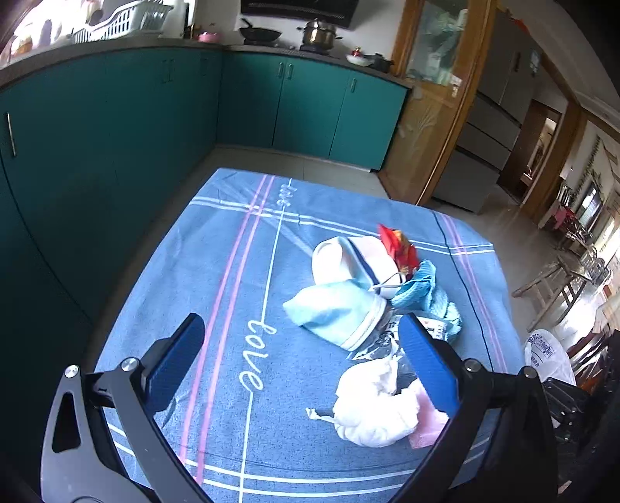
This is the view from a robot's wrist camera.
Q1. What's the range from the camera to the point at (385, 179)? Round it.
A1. ~165 centimeters

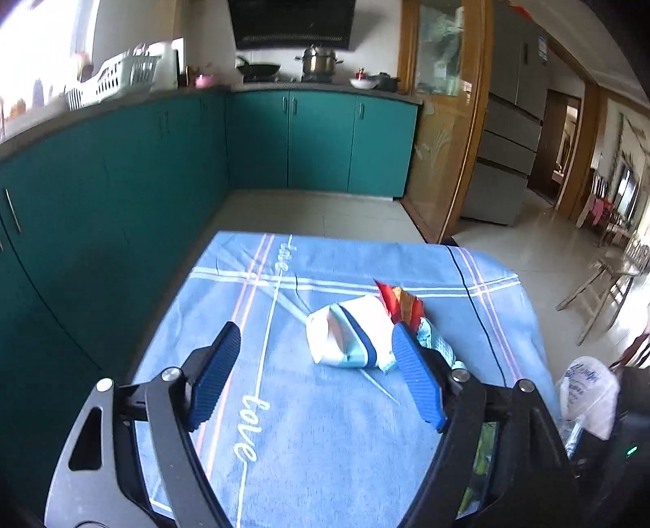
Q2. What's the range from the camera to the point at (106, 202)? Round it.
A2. ~52 centimeters

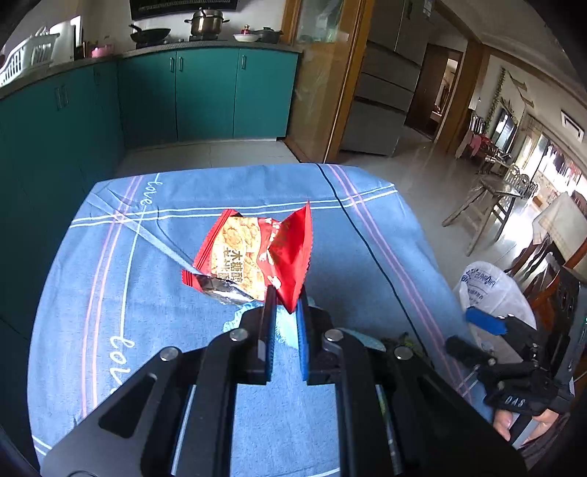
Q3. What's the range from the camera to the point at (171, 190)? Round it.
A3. ~31 centimeters

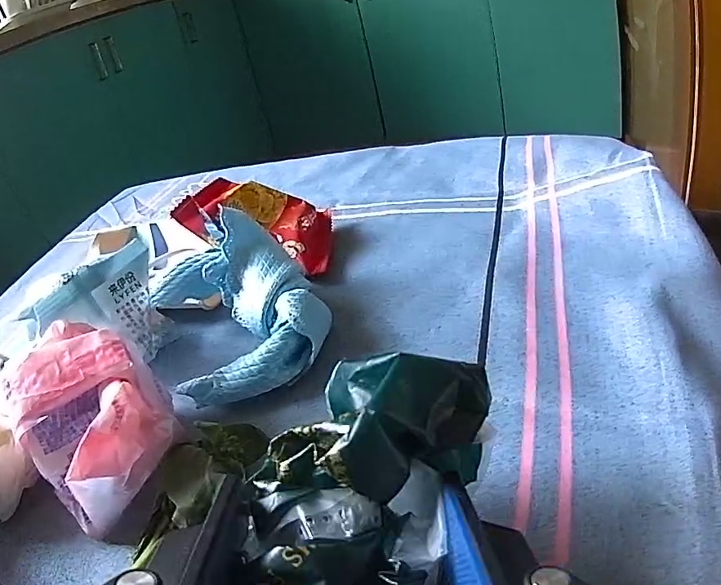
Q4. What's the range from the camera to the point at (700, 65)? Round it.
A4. ~85 centimeters

